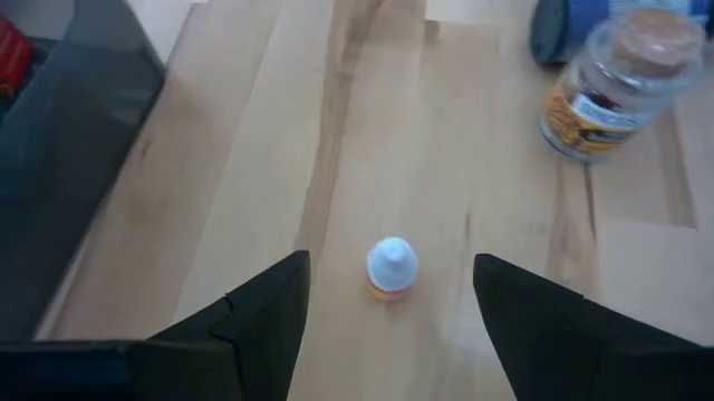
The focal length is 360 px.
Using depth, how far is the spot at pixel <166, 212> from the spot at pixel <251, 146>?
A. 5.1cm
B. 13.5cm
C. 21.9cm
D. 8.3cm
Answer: A. 5.1cm
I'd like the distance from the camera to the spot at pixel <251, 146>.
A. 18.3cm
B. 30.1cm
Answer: A. 18.3cm
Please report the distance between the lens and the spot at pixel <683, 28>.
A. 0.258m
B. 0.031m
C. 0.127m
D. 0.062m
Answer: C. 0.127m
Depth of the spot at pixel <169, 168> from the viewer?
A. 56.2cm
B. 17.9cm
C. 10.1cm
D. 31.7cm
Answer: B. 17.9cm
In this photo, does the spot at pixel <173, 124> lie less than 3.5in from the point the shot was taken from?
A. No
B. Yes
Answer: A. No
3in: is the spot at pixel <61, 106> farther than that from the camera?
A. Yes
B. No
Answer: A. Yes
